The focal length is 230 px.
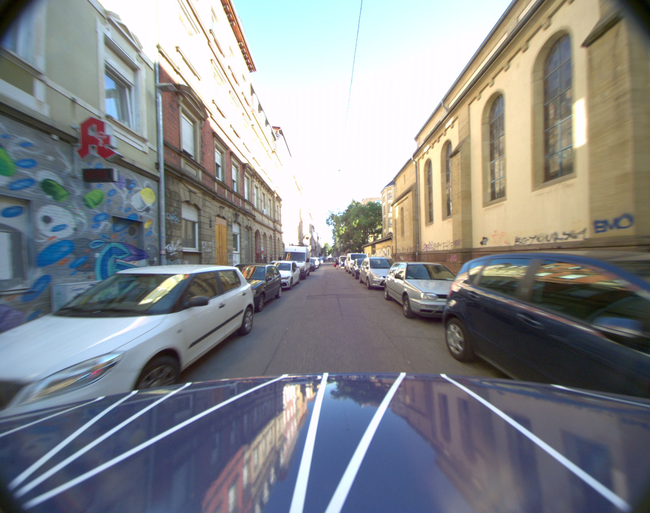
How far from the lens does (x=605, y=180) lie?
5.09 metres

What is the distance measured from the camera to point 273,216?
2394 cm

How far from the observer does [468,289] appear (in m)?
3.26

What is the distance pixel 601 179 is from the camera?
517cm

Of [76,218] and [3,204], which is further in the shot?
[76,218]

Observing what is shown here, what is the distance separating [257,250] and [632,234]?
18896 mm

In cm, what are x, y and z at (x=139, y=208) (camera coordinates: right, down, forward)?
(-571, -153, 695)

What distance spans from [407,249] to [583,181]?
12502 mm

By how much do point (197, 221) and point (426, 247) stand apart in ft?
45.5

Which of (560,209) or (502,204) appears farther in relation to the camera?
(502,204)

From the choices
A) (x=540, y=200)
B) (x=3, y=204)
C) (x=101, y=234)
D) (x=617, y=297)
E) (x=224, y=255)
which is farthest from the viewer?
(x=224, y=255)

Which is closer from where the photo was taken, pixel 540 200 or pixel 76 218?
pixel 76 218

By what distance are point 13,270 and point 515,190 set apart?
13.5 metres

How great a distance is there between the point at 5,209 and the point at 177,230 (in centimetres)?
436

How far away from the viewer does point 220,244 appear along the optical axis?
1204 cm

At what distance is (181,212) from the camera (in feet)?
29.6

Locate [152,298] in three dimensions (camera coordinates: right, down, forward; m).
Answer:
(-2.84, 0.64, 3.72)

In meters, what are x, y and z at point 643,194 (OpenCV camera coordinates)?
(6.41, -1.30, 4.61)

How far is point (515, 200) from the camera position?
8.17m

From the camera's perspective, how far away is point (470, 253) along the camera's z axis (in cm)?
1053

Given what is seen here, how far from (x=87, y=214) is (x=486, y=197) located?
13.4 metres

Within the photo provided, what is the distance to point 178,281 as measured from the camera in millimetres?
3311

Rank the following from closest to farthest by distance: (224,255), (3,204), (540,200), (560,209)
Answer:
1. (3,204)
2. (560,209)
3. (540,200)
4. (224,255)
